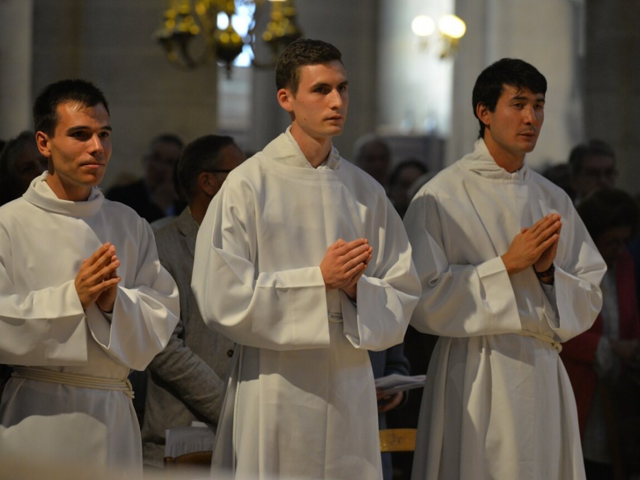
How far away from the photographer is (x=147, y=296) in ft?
23.1

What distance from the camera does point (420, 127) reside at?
33401mm

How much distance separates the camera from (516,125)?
8.08 m

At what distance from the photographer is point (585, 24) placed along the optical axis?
19771mm

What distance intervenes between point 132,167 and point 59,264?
42.0ft

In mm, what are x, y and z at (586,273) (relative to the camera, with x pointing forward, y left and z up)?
(8272, -1136, -145)

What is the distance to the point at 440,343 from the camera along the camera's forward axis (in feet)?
26.6

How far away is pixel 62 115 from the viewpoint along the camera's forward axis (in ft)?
23.0

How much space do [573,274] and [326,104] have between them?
1650mm

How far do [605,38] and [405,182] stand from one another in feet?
15.8

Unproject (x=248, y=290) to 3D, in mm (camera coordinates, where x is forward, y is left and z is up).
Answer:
(6972, 256, -180)

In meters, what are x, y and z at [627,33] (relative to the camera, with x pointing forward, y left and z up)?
(19.57, -3.10, 2.08)

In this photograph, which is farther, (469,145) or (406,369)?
(469,145)

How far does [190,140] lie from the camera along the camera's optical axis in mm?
20318

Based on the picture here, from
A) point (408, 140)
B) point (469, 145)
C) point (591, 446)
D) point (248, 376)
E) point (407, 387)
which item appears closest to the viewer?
point (248, 376)

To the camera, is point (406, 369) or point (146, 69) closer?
point (406, 369)

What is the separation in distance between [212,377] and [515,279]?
1.41 m

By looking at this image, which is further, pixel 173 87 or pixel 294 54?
pixel 173 87

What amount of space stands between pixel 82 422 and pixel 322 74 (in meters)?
1.57

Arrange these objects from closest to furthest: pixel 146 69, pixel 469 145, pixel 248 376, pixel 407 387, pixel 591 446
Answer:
pixel 248 376
pixel 407 387
pixel 591 446
pixel 146 69
pixel 469 145

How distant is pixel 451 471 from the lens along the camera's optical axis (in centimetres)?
787

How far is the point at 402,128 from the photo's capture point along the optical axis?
33.1m

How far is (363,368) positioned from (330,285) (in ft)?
1.41
